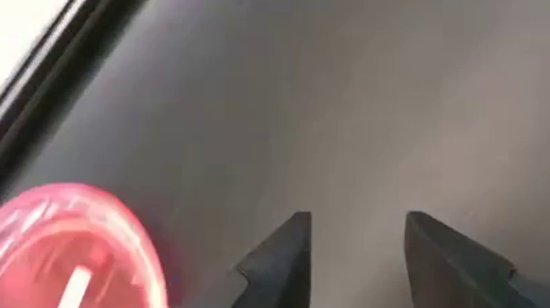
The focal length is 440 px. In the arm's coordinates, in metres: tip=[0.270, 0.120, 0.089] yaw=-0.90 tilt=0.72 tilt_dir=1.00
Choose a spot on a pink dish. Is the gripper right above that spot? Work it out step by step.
Pink dish: at (56, 270)
Where the gripper would land: (398, 259)
Gap right in the image ≈ -0.189 m
Gap up in the image ≈ -0.002 m
Image right, in the arm's axes = (cos(yaw), sin(yaw)) = (cos(-0.90), sin(-0.90)) = (0.622, -0.783)
Image up, in the arm's axes = (-sin(yaw), cos(yaw)) = (0.783, 0.622)
Move = gap right × image right + gap up × image up = -0.189 × (0.622, -0.783) + (-0.002) × (0.783, 0.622) = (-0.119, 0.147) m
New position = tip + move = (0.270, 0.120) + (-0.119, 0.147) = (0.151, 0.267) m
Length of the move = √((-0.119)² + 0.147²) = 0.189 m
Lined up (within 0.02 m)? 0.189 ≥ 0.02, so no
